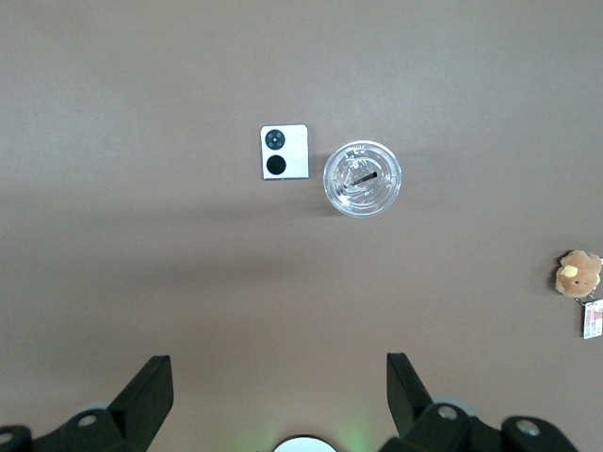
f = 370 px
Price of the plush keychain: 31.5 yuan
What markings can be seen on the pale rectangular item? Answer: It has two round black circles, one above the other.
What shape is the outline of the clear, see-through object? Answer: Its outline is round.
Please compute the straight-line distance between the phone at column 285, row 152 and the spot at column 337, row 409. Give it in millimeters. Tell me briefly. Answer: Around 492mm, point to point.
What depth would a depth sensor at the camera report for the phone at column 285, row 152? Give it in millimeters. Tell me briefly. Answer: I'd estimate 592mm.
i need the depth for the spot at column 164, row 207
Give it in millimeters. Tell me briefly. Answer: 628mm, roughly.
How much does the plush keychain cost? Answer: 31.5 yuan
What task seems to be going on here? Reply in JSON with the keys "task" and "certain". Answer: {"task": "unclear; the gripper is open above a surface with a few items on it and isn't holding anything", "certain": false}
